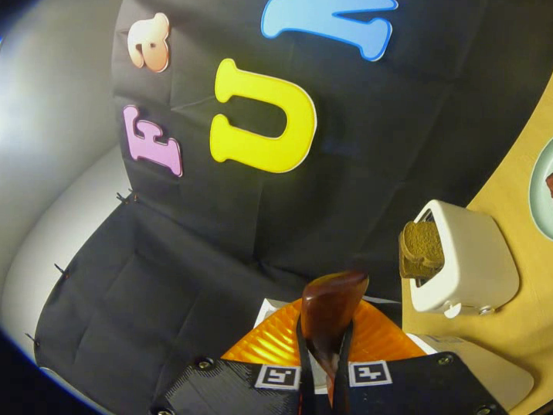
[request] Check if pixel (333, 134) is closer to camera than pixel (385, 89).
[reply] No
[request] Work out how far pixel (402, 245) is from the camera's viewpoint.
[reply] Roughly 0.347 m
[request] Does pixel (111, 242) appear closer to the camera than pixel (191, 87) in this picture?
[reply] No
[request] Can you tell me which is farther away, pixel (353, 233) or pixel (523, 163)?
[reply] Pixel (353, 233)
